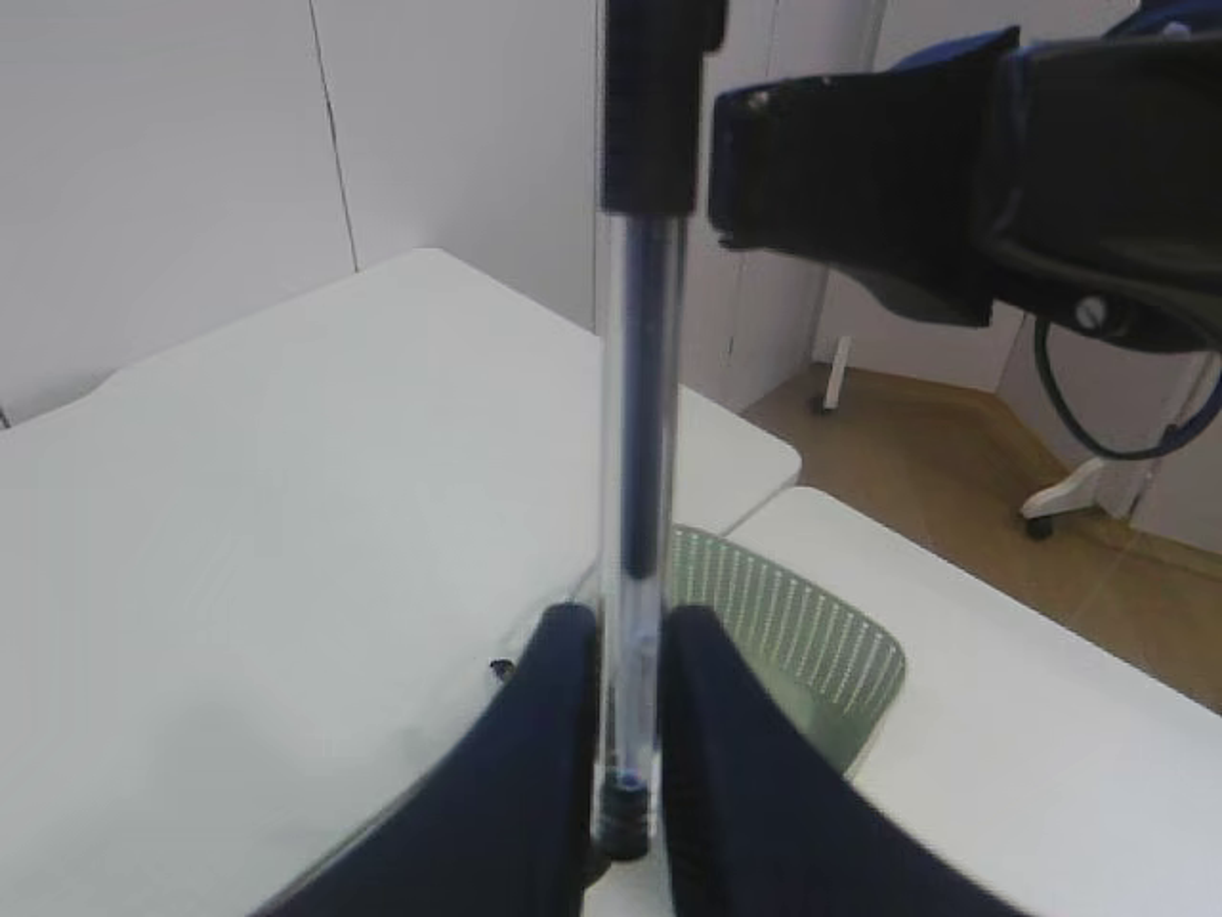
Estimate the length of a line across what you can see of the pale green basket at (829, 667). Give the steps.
Real size ≈ 18.1 cm
Edge pixels: (691, 528), (879, 718)
Size in pixels = sqrt((879 - 691)^2 + (718 - 528)^2) = 267 px
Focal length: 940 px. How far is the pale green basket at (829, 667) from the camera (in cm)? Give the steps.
Distance = focal length * real size / size in pixels = 940 * 18.1 / 267 = 63.7 cm
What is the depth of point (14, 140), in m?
0.81
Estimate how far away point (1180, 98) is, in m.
0.17
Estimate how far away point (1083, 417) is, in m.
1.86
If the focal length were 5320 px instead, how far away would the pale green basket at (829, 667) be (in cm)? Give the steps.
Distance = focal length * real size / size in pixels = 5320 * 18.1 / 267 = 360.6 cm
